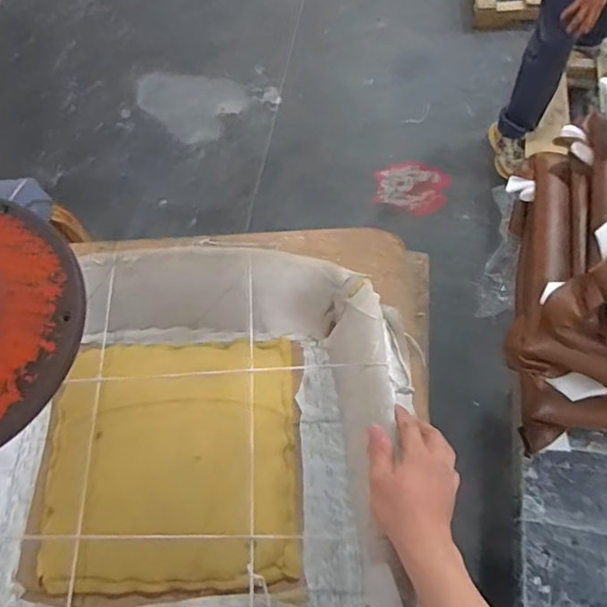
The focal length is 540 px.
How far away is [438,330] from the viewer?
2.066m

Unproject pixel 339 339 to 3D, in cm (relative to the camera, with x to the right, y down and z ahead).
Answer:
(4.7, 4.6, 69.5)

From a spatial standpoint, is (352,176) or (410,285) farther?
(352,176)

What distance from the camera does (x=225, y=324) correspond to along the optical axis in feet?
2.470

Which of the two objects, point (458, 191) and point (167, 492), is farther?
point (458, 191)

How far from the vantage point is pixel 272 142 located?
2.225 m

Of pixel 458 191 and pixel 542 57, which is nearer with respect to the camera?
pixel 542 57

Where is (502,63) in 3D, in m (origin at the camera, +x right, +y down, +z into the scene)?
(0.849, -1.018, 2.301)

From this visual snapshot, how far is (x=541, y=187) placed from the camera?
40.20 inches

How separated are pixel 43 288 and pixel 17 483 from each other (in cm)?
51.6

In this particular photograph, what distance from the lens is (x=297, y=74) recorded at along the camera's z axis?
2.413 meters

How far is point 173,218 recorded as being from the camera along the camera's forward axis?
6.862 feet

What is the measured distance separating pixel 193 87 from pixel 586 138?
1887 millimetres

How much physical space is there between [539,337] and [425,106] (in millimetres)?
1651

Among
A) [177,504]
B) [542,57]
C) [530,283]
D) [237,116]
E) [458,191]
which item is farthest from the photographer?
[237,116]

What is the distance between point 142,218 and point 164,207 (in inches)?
3.63

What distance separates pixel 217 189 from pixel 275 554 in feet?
5.597

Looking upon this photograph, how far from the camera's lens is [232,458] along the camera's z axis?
0.617 meters

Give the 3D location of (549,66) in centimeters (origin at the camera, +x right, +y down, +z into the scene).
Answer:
(80.1, -77.0, 175.6)

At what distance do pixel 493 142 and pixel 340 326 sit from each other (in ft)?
5.622

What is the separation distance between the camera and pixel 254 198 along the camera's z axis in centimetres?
211.0

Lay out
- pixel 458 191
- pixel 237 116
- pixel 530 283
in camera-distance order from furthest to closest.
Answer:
pixel 237 116 > pixel 458 191 > pixel 530 283

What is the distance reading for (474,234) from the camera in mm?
2020
